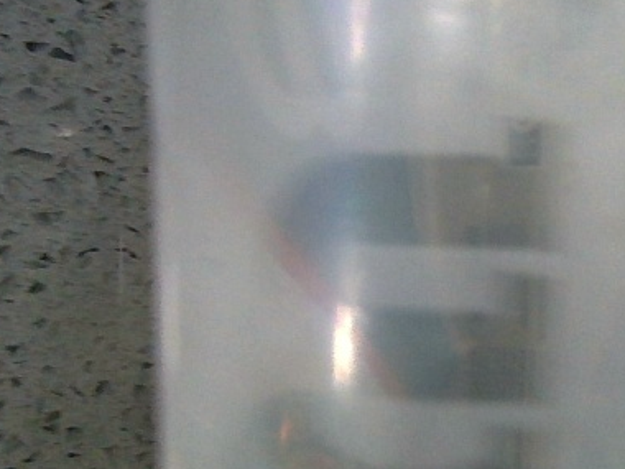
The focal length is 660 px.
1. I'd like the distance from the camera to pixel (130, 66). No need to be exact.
10 cm
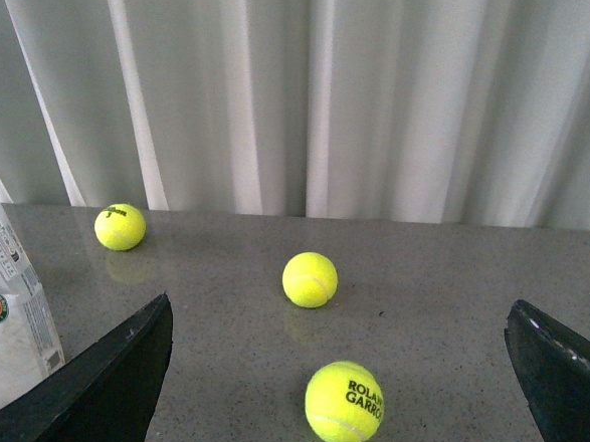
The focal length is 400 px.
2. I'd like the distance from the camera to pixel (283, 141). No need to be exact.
65 cm
